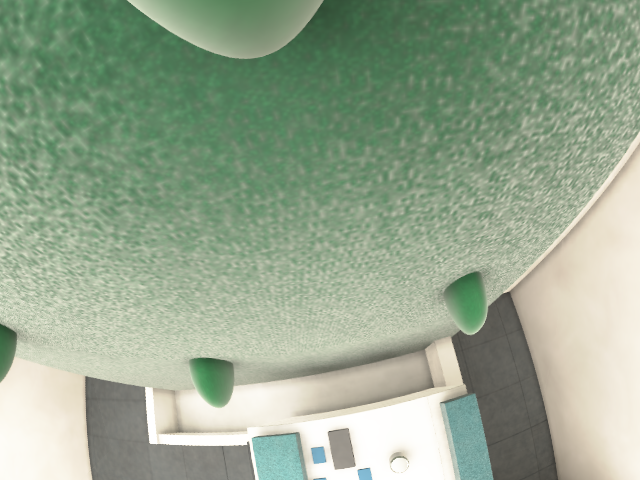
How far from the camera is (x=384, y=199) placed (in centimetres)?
24.3

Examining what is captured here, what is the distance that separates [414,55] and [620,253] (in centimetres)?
116.8

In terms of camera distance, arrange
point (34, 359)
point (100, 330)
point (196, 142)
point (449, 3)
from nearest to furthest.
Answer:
point (449, 3) < point (196, 142) < point (100, 330) < point (34, 359)

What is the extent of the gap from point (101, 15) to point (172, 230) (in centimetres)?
17.1

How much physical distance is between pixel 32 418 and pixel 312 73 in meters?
2.54

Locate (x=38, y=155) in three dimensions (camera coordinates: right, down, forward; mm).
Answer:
(-176, -53, 130)

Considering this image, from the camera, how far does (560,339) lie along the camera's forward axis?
45.02 inches

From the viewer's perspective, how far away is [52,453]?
3.901 feet

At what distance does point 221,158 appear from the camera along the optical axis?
0.577 ft

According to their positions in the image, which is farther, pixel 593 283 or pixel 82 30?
pixel 593 283

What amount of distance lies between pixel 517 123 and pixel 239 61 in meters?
0.19

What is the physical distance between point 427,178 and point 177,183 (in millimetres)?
182

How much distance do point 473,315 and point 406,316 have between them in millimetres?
190

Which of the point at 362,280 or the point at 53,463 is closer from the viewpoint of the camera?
the point at 362,280

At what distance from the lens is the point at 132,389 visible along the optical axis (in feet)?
5.73

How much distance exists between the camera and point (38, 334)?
0.41m

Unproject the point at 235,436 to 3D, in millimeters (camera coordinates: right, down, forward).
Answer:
(-367, 853, 1118)

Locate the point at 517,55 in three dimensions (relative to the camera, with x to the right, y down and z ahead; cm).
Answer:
(11.7, -10.9, 13.3)

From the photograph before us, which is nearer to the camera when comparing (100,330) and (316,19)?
(316,19)

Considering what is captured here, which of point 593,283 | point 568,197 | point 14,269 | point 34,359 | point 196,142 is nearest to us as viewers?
point 196,142

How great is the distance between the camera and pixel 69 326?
38.7 cm

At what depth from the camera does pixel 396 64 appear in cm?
13.9

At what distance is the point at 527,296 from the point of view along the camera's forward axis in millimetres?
1443
